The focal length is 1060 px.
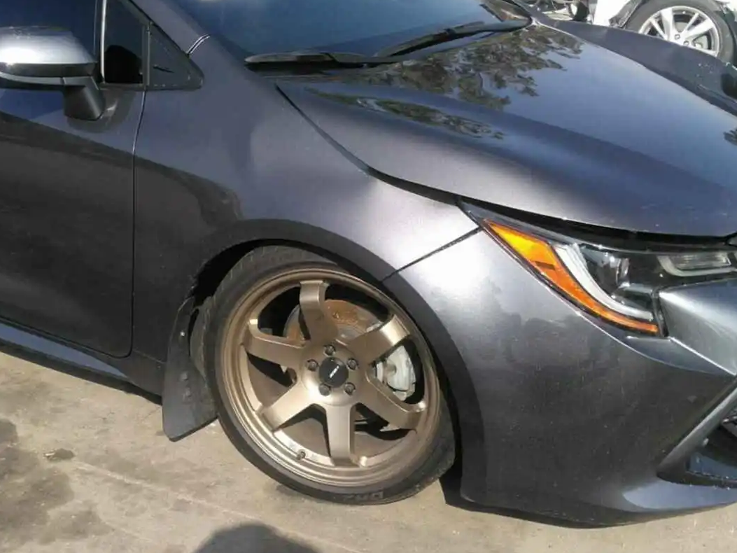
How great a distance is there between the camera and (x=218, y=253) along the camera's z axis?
8.98 feet

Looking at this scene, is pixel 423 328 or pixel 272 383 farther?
pixel 272 383

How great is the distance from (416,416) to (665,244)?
732 millimetres

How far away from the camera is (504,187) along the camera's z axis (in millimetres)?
2453

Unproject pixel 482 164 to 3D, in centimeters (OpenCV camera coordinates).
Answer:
(26, -26, 249)

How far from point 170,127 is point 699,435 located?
4.95ft

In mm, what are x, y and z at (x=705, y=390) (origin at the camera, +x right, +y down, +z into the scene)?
(742, 251, 2415)

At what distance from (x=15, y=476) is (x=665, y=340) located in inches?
72.2

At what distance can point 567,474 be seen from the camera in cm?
251

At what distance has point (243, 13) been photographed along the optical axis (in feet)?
9.70

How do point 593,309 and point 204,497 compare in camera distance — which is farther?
point 204,497

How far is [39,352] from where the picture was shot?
316cm

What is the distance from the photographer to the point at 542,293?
2.40 meters

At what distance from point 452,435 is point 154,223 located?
0.96m

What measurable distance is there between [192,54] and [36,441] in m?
1.29

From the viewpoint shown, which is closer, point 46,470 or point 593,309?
point 593,309

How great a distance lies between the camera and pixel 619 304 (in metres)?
2.41

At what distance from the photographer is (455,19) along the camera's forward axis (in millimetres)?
3510

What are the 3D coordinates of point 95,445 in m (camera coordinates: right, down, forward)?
(-0.83, 0.51, 3.18)

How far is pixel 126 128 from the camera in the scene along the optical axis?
2833mm

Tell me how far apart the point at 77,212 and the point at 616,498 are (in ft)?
5.27
